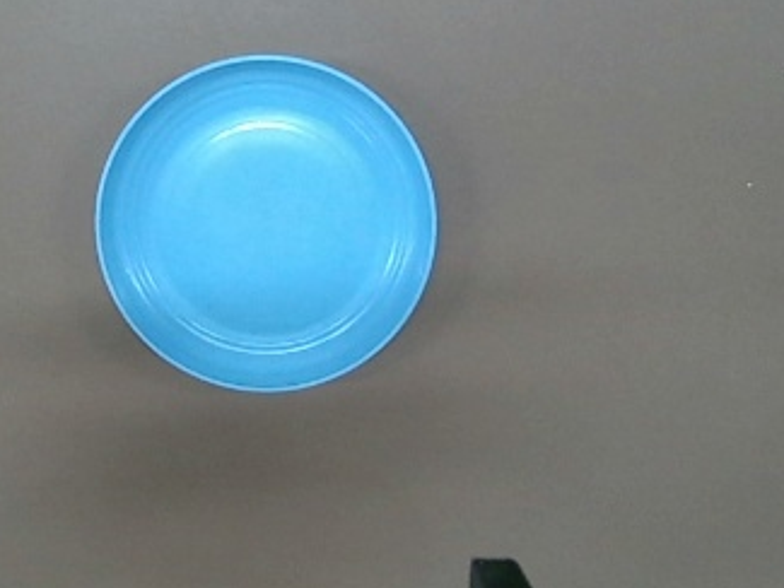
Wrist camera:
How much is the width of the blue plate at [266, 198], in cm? approx. 20 cm
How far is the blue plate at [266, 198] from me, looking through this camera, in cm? approx. 55 cm
